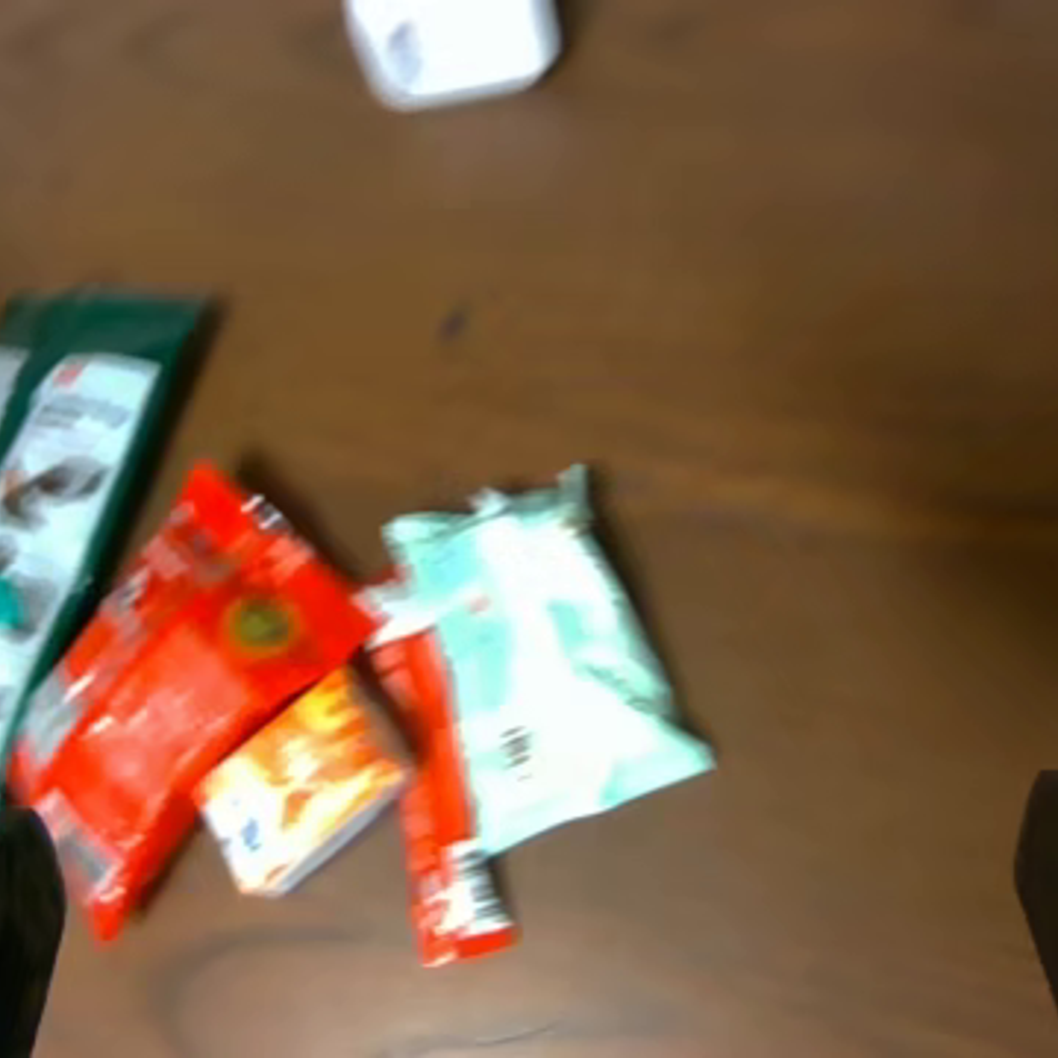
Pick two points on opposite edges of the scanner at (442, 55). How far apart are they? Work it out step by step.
Actual size ≈ 9.8 cm
Opposite edges: (357, 55), (562, 55)
Apparent size = 562 - 357 = 205 px
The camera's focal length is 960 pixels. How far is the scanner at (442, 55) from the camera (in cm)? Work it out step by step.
Distance from the camera = focal length × actual size / apparent size = 960 × 9.8 / 205 = 45.9 cm
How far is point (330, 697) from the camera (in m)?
0.36
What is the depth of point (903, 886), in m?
0.32
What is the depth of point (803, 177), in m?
0.42
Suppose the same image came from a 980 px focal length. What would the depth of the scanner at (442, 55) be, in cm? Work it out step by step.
Distance from the camera = focal length × actual size / apparent size = 980 × 9.8 / 205 = 46.8 cm
